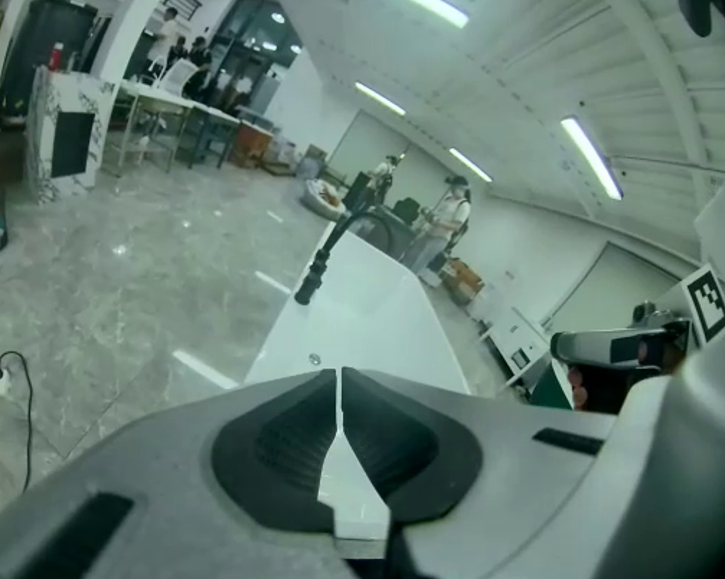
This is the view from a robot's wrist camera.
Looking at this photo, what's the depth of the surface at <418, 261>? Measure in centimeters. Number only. 271.0
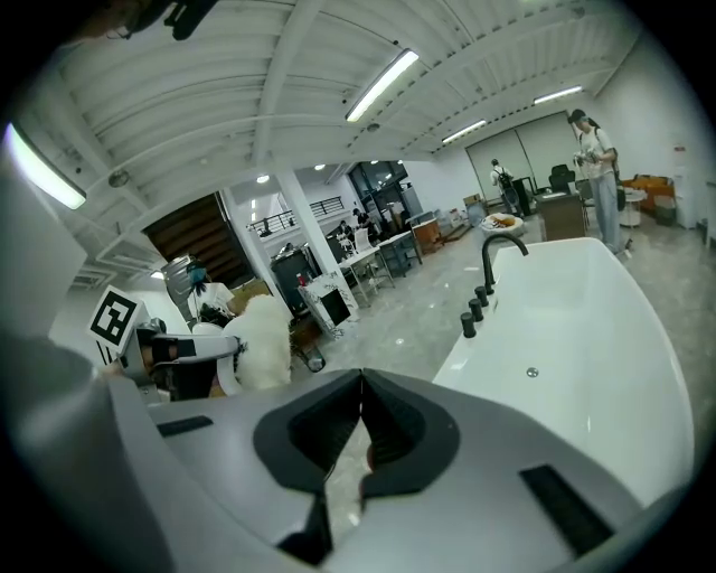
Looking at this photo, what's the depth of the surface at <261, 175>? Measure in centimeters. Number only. 211.6
